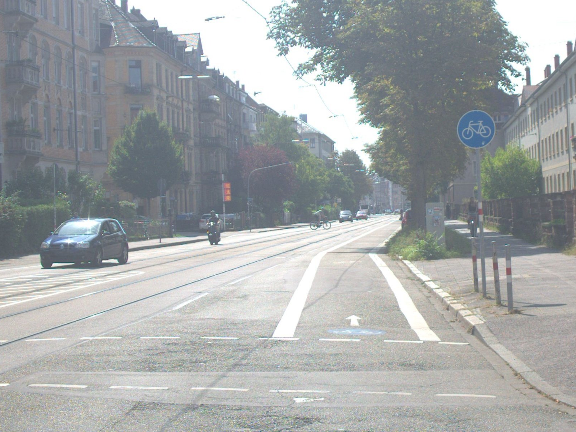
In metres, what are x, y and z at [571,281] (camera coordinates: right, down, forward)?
(4.82, 1.11, 20.94)

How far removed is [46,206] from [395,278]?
28943mm

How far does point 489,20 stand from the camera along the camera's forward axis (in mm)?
46346

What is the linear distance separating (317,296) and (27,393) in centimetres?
1090

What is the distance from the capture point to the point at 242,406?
31.8 ft

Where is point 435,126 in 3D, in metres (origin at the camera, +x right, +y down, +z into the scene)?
(4.79, -2.88, 40.01)

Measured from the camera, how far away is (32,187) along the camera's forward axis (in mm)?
59131

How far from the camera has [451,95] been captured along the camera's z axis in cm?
3829

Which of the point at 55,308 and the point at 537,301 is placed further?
the point at 55,308

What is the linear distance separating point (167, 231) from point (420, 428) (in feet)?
219

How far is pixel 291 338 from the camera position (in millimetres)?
14772

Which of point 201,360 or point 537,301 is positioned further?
point 537,301

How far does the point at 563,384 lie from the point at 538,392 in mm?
355

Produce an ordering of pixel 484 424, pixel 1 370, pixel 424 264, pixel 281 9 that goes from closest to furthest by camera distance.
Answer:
pixel 484 424
pixel 1 370
pixel 424 264
pixel 281 9

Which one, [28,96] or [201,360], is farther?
[28,96]

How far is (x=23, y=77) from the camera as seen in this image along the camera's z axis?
66.7 m

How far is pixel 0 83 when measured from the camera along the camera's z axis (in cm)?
6442

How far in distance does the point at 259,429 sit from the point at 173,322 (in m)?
8.30

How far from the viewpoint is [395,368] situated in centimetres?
1214

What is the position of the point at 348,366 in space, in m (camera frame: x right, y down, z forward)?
(0.60, 1.48, 12.20)

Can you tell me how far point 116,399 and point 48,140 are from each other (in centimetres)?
5989

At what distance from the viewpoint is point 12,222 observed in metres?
47.3

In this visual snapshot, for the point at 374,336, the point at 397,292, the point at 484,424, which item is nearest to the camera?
the point at 484,424
